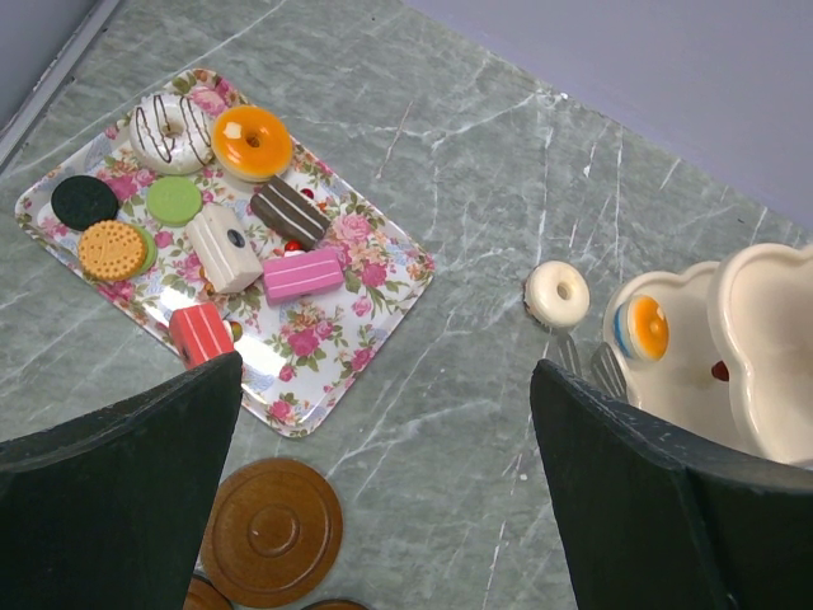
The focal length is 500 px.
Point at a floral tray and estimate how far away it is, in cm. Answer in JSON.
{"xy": [306, 348], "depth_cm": 43.6}
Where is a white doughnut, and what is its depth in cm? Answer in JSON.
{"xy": [170, 130], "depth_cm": 41.9}
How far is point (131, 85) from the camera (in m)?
0.446
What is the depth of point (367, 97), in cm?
51.8
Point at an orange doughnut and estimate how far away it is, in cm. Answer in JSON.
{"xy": [252, 145], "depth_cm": 43.5}
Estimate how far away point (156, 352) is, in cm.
40.2
